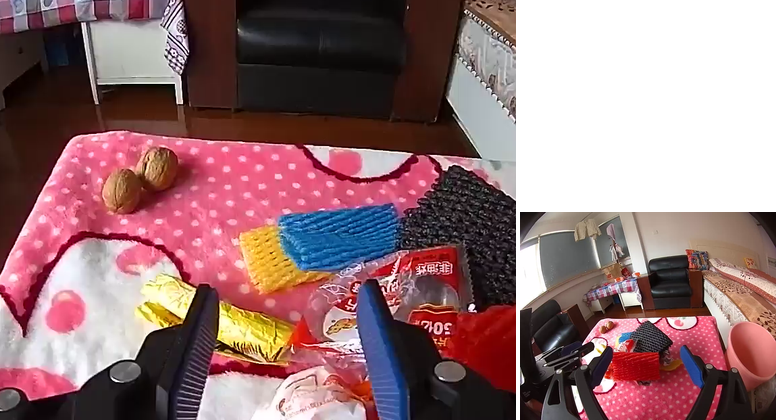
Pixel (347,91) has a depth from the camera of 4.4 feet.
Looking through the camera, pixel (248,15) is about 4.1 feet away.
The estimated depth of the checkered table located at (50,5) from the camera is 4.1 feet.
Of pixel (451,275) and the black armchair located at (320,11), the one with the larger depth is the black armchair located at (320,11).
In this photo, of pixel (90,62) and pixel (391,281), the one closer to the camera is pixel (391,281).
Pixel (92,104) lies at roughly 5.1 feet from the camera.
The Euclidean distance from the black armchair located at (320,11) to the checkered table located at (50,5) measures 3.2 feet.
